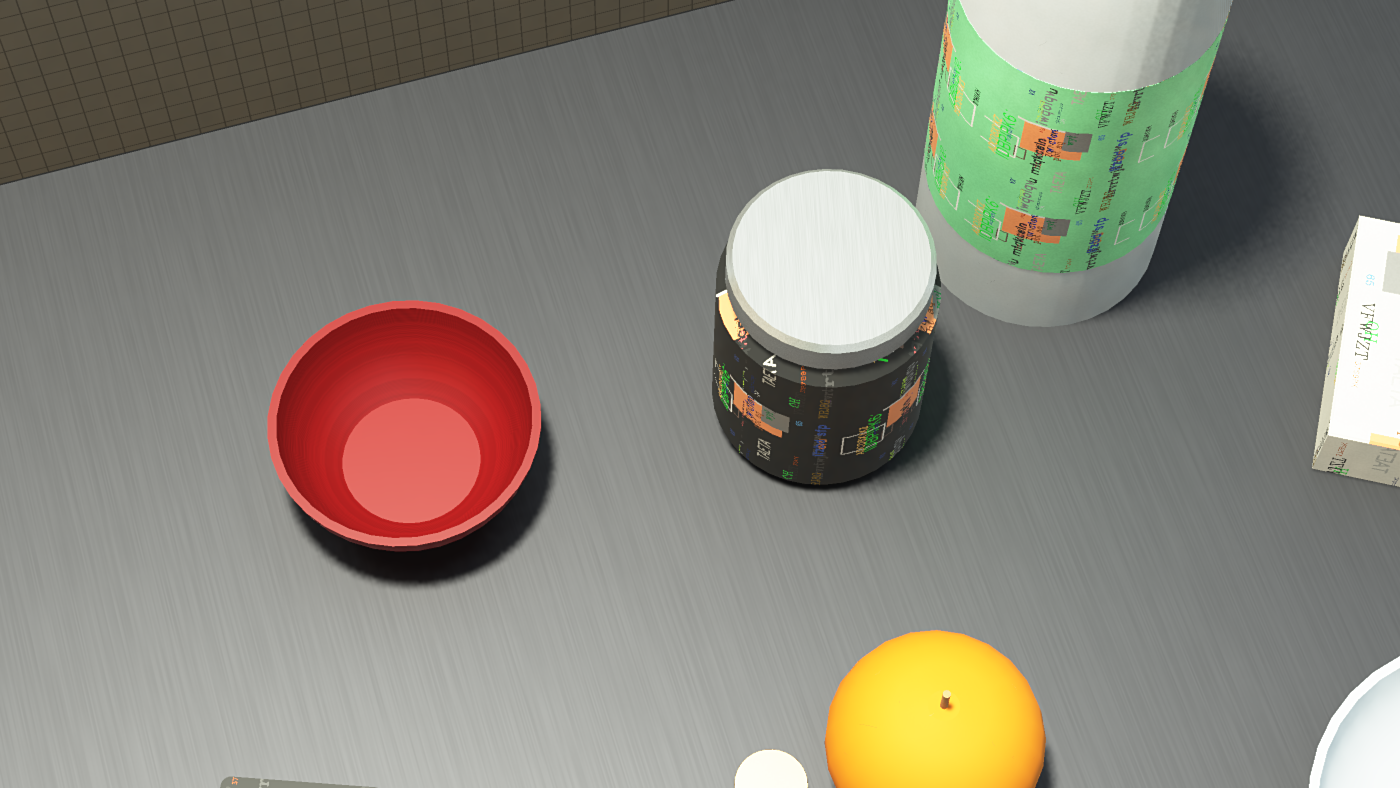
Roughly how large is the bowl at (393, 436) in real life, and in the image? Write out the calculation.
Real size ~ 9.2 cm
Endpoints: (312, 518), (498, 331)
Size in pixels = sqrt((498 - 312)**2 + (518 - 331)**2) = 264 px
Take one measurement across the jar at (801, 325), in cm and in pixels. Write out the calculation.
Real size ~ 7.1 cm
Endpoints: (714, 322), (934, 331)
Size in pixels = sqrt((934 - 714)**2 + (331 - 322)**2) = 220 px
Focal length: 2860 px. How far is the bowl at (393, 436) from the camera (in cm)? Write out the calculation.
Distance from the camera = focal length * real size / size in pixels = 2860 * 9.2 / 264 = 99.7 cm
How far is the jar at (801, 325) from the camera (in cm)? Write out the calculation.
Distance from the camera = focal length * real size / size in pixels = 2860 * 7.1 / 220 = 92.3 cm
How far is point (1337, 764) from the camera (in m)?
0.922
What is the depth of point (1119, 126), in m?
0.904
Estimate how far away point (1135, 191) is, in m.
0.949
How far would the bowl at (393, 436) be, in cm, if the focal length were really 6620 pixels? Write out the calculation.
Distance from the camera = focal length * real size / size in pixels = 6620 * 9.2 / 264 = 230.7 cm
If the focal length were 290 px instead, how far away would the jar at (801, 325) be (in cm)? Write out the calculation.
Distance from the camera = focal length * real size / size in pixels = 290 * 7.1 / 220 = 9.4 cm
